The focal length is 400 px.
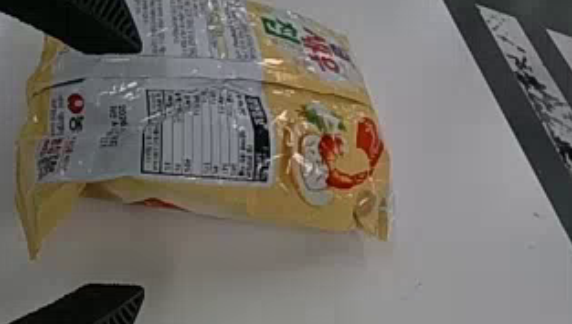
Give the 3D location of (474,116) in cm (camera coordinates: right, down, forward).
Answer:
(20.7, -5.0, 43.3)

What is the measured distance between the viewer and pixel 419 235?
1.028 feet

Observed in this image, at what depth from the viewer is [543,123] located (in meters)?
2.12

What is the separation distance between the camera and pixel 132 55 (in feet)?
0.69

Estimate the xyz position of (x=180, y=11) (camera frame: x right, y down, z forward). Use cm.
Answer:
(-6.2, -8.8, 23.3)

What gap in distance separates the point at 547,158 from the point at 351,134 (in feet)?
6.97

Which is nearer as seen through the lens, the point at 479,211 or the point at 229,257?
the point at 229,257

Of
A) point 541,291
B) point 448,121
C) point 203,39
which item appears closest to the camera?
point 203,39

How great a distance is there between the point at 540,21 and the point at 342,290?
3.42 metres

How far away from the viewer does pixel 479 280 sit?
1.030 feet

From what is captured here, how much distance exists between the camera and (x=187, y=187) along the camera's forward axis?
0.622 ft

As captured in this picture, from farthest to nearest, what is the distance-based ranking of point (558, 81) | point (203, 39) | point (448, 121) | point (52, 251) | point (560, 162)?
point (558, 81) → point (560, 162) → point (448, 121) → point (203, 39) → point (52, 251)

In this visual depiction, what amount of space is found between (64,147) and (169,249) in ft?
0.27

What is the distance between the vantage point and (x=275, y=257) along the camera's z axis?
0.25 metres

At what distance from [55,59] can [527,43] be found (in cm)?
302.3

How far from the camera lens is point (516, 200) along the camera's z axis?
1.270 feet

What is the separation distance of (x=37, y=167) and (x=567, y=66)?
328.7 cm

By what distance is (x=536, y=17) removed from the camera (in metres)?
2.91

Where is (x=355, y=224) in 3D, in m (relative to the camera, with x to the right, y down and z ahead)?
(0.046, 0.041, 0.264)

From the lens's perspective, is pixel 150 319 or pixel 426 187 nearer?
pixel 150 319

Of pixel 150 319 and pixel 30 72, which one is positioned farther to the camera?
pixel 30 72

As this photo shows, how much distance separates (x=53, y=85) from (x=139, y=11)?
6.1cm

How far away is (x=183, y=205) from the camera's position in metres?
0.20
